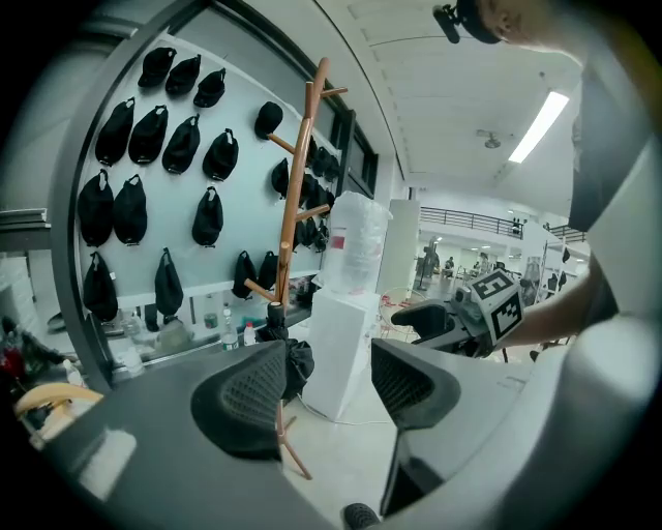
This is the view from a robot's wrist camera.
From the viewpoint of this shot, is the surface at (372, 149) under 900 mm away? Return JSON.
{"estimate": false}
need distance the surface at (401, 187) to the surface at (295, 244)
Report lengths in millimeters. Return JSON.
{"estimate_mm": 2825}
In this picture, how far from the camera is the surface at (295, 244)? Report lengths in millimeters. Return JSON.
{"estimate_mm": 1094}
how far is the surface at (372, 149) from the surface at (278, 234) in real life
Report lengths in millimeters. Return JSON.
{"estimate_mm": 2163}
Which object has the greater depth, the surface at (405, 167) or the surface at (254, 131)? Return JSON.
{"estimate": "surface at (405, 167)"}
